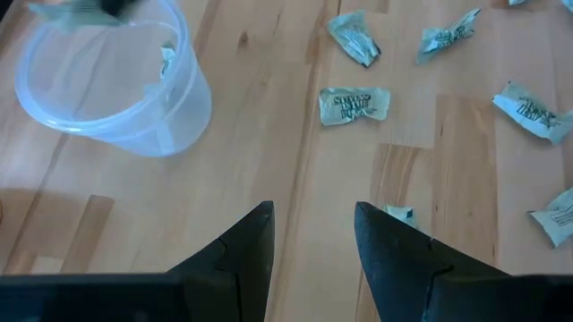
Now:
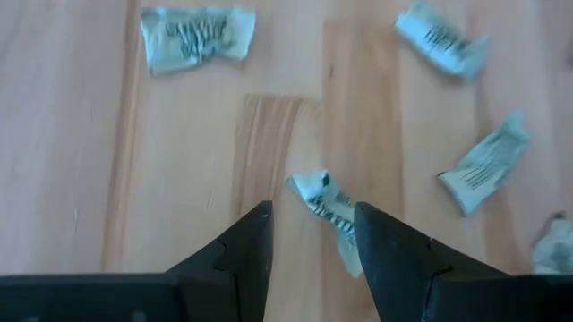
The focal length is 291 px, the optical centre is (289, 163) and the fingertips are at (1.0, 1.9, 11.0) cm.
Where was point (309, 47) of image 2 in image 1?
[425, 114]
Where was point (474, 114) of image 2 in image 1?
[562, 169]
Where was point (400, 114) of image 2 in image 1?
[496, 165]
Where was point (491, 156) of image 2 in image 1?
out of view
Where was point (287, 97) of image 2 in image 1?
[409, 147]
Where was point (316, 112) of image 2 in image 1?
[429, 159]
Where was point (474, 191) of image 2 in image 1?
[560, 228]
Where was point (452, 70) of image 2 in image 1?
[540, 135]
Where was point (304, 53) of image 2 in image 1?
[422, 118]
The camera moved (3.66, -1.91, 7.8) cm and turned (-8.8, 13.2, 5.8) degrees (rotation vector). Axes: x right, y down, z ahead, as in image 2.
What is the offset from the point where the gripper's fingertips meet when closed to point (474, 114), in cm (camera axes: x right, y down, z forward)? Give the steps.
In image 1: (562, 169)
Lens distortion: small, but the shift is too small to rely on once the turn is undone
Depth: about 15.9 cm
Right of the camera: about 10.3 cm
Down from the camera: about -2.7 cm
From the fingertips = (right, down, depth) - fingertips = (10.3, -2.7, 15.9) - (1.0, 1.9, 11.0) = (9.3, -4.6, 4.9) cm
Between the fingers? no
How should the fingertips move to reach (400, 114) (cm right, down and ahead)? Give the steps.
In image 1: (496, 165)
Lens distortion: small
With the camera's turn undone = (496, 165) rotated by (8.8, -13.2, -5.8) degrees = (407, 107)
Disparity in x = 407 - 400 = 7 px, too small to triangulate
Depth: about 15.5 cm
Right of the camera = (x - centre x) * depth / focal length = (400 - 289) * 15.5 / 291 = 5.9 cm
Down from the camera = (y - centre y) * depth / focal length = (114 - 163) * 15.5 / 291 = -2.6 cm
From the fingertips = (right, down, depth) - fingertips = (5.9, -2.6, 15.5) - (1.0, 1.9, 11.0) = (4.9, -4.5, 4.5) cm
Between the fingers? no
